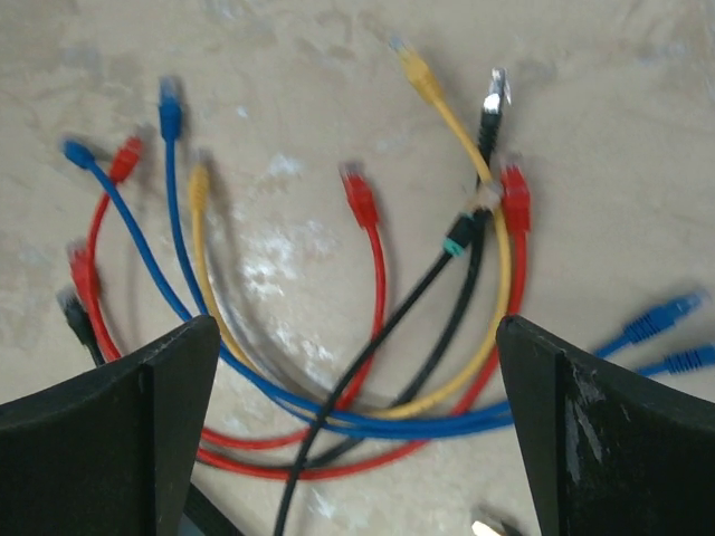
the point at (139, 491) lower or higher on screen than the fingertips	Lower.
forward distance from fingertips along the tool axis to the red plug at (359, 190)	15.0 cm.
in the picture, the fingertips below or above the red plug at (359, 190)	Below.
